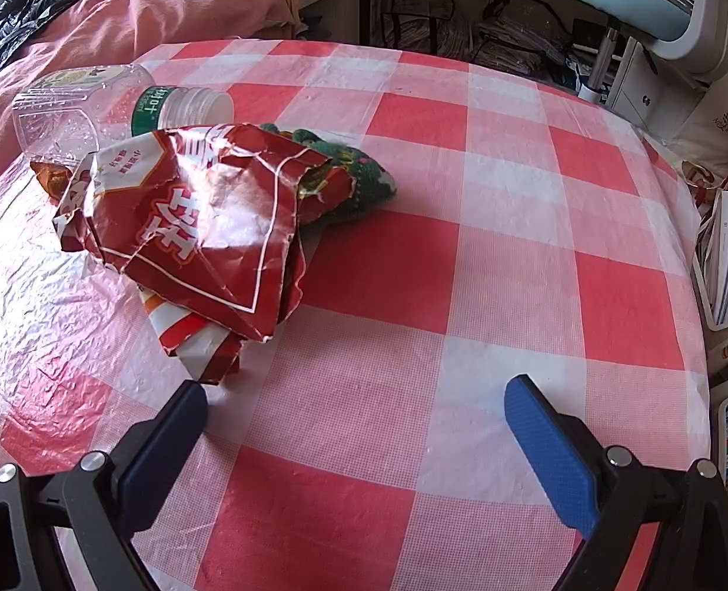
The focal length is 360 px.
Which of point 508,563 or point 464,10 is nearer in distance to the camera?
point 508,563

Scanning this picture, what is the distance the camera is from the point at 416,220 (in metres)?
0.152

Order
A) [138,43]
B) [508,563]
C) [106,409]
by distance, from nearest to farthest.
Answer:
[508,563] → [106,409] → [138,43]

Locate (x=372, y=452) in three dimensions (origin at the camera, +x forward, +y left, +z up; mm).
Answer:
(103, -3, -48)

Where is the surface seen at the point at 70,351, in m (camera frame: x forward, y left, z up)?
(0.115, 0.124, -0.025)

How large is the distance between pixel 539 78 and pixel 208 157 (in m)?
1.298

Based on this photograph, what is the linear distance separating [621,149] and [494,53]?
3.557ft

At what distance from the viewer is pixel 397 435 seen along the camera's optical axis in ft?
0.348

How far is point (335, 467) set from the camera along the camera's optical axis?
101mm

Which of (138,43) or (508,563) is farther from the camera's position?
(138,43)

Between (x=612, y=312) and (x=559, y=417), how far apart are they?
73 millimetres

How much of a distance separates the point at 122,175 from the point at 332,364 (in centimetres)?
11.6

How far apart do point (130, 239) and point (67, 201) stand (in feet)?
0.142

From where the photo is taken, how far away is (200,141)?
0.126 metres

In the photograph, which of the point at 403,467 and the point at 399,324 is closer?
the point at 403,467

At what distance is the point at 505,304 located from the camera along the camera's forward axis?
0.430 ft

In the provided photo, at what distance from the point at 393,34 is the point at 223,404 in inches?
50.81

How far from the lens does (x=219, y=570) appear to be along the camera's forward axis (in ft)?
0.262

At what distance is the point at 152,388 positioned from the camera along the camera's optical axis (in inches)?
4.36

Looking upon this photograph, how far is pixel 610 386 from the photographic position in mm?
111

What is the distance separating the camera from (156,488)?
0.069 m

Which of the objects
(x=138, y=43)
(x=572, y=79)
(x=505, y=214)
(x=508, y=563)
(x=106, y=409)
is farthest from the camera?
(x=572, y=79)

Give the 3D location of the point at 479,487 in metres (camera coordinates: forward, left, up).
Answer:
(0.096, -0.035, -0.059)
